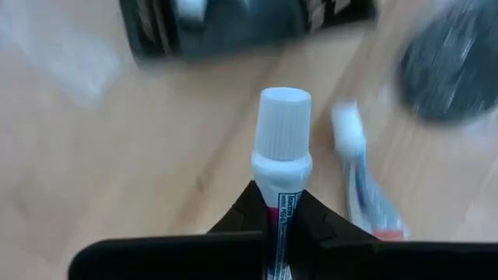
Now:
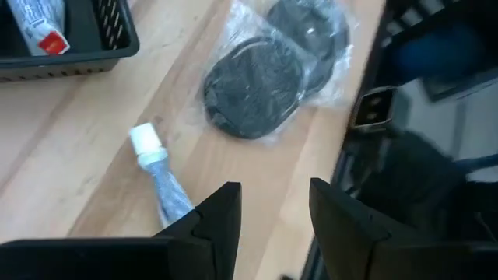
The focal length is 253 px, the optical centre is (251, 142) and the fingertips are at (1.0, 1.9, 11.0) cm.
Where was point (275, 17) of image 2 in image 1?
out of view
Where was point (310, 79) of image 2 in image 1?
out of view
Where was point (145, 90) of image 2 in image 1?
[338, 61]
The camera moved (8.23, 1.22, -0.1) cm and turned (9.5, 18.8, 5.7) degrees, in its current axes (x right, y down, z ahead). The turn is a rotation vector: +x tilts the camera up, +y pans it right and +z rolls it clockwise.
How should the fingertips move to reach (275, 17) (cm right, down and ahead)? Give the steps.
In image 1: out of view, so can't triangulate
Depth by eye ≈ 25.7 cm
Right of the camera = (x - centre x) × depth / focal length = (275 - 251) × 25.7 / 253 = 2.4 cm
Down from the camera = (y - centre y) × depth / focal length = (17 - 142) × 25.7 / 253 = -12.7 cm
Offset = (right, down, depth) - fingertips = (2.4, -12.7, 25.7) - (1.0, 1.9, 11.0) = (1.4, -14.6, 14.7) cm
Would the fingertips close on that exact spot? no
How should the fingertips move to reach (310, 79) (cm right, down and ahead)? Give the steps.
In image 1: out of view, so can't triangulate
Depth by eye ≈ 25.7 cm
Right of the camera = (x - centre x) × depth / focal length = (310 - 251) × 25.7 / 253 = 6.0 cm
Down from the camera = (y - centre y) × depth / focal length = (79 - 142) × 25.7 / 253 = -6.4 cm
Offset = (right, down, depth) - fingertips = (6.0, -6.4, 25.7) - (1.0, 1.9, 11.0) = (5.0, -8.3, 14.7) cm
Would the fingertips close on that exact spot? no
